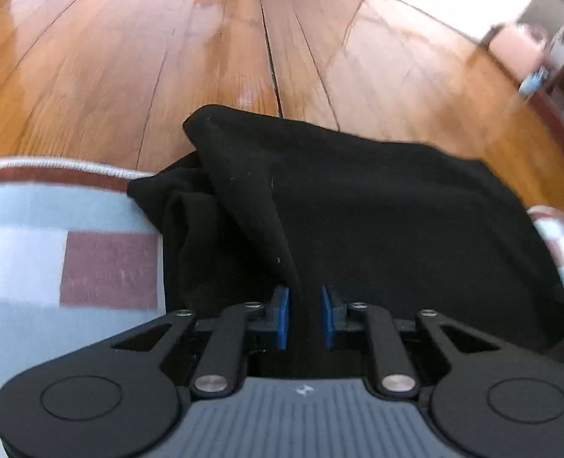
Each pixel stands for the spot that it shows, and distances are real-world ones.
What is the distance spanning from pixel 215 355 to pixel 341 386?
34mm

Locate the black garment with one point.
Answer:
(363, 210)

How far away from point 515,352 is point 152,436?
0.292 feet

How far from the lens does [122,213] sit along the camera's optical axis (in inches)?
9.07

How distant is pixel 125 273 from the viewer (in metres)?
0.209

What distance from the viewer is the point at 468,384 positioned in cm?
5.8

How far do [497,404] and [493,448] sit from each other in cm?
1.3

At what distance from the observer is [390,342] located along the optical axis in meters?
0.081

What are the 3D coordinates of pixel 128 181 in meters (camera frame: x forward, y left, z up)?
(0.247, 0.131, 0.041)

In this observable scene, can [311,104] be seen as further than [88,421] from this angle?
Yes

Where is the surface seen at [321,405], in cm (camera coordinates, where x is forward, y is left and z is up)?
(6.0, -0.8, -3.7)

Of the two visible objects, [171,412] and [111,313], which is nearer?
[171,412]

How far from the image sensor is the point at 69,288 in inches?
7.53

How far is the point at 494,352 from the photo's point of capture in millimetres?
66

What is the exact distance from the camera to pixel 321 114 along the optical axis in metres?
0.387

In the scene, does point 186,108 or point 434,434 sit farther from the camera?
point 186,108

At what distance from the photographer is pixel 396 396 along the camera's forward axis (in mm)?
60

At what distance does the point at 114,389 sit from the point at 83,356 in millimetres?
17
